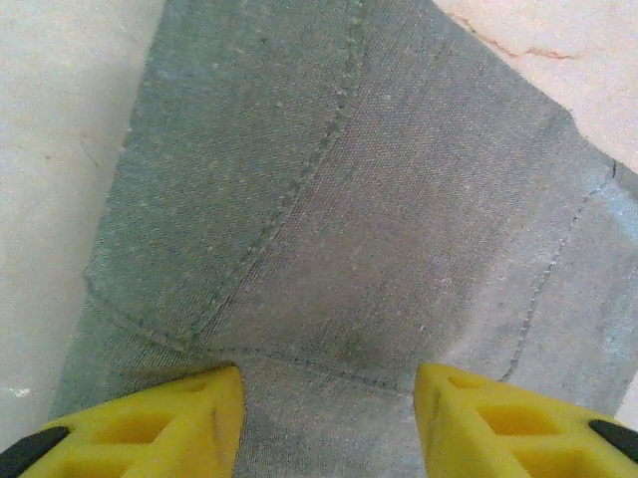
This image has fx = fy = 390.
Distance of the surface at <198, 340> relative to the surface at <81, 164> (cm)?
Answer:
5.0 cm.
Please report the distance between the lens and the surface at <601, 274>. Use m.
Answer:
0.185 m.
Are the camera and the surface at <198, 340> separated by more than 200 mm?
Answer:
No.
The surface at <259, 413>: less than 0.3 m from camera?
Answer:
Yes.
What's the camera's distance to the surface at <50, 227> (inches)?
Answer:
3.3 in.
